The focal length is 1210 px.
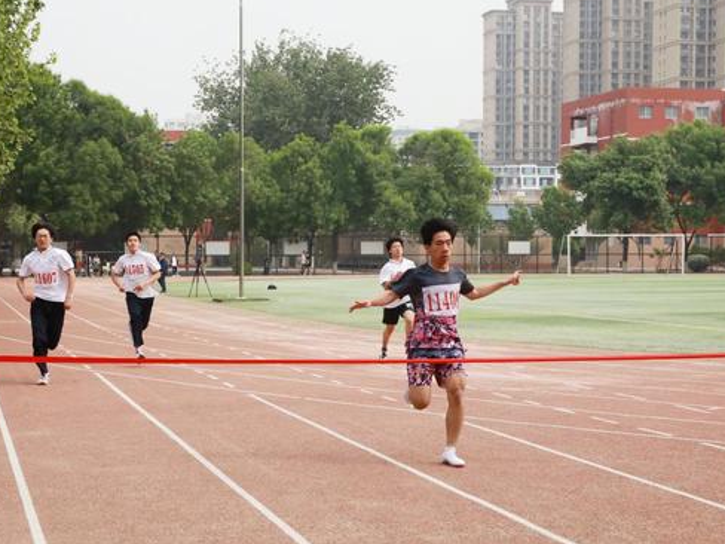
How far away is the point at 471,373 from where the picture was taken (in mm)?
16317

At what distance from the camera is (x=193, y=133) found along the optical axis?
79449 millimetres

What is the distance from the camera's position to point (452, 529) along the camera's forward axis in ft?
23.4

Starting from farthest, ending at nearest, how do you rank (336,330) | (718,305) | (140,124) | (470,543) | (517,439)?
(140,124)
(718,305)
(336,330)
(517,439)
(470,543)

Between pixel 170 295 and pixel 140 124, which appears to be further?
pixel 140 124

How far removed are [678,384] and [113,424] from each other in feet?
23.8

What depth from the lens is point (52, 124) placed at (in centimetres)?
7099

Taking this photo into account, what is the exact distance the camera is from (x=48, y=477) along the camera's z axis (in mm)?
8667

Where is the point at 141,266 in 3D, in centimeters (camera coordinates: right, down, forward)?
(-318, -8, 1731)

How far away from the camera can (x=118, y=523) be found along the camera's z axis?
722 cm

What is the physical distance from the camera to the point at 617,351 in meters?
19.9

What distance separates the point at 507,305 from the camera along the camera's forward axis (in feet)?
117

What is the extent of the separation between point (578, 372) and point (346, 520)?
32.3 ft

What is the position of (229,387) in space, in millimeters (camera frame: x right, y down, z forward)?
(-1617, 1400, 14619)

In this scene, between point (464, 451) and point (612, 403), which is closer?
point (464, 451)

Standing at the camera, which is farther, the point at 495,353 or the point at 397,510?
the point at 495,353

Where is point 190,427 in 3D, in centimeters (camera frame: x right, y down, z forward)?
(-160, 145, 1122)

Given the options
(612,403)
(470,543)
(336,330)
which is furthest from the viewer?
(336,330)

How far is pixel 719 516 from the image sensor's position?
7597 mm

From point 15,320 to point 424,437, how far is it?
20283mm

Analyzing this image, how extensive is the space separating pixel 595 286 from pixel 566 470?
46029 millimetres

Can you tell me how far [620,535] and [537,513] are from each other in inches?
27.5

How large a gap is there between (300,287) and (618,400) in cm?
4084
